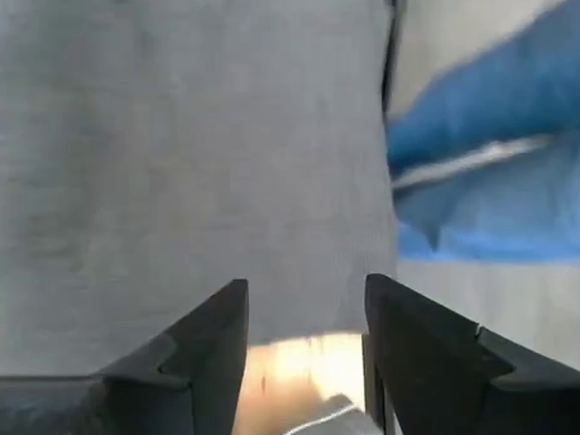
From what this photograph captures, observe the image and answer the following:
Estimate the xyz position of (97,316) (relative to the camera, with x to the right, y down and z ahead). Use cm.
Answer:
(-7.5, 3.9, 15.5)

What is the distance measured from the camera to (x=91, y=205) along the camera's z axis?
155mm

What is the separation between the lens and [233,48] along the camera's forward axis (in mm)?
188

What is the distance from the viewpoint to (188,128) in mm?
176

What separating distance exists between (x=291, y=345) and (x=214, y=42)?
0.146 m

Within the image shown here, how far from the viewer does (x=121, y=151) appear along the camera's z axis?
0.162 metres

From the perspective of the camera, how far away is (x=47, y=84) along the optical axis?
0.489 feet

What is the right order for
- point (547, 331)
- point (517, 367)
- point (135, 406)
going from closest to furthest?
point (135, 406), point (517, 367), point (547, 331)

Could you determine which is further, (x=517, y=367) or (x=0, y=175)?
(x=0, y=175)

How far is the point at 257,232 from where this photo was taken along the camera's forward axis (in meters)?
0.191

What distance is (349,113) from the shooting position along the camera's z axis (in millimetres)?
221

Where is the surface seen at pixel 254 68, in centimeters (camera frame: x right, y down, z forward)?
(-1.7, -7.0, 19.3)

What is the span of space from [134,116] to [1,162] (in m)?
0.051

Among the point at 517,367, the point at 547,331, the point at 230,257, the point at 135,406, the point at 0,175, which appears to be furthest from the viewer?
the point at 547,331

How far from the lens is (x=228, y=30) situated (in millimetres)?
187

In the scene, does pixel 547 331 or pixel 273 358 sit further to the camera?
pixel 547 331

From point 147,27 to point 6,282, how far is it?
114mm

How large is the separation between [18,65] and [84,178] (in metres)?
0.046

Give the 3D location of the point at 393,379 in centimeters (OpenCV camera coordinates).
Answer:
(2.2, 3.4, 8.7)

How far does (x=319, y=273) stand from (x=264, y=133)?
7.4 centimetres

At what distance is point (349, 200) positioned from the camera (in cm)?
21.9

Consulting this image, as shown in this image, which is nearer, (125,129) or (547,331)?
(125,129)

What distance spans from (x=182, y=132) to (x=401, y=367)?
0.133 m
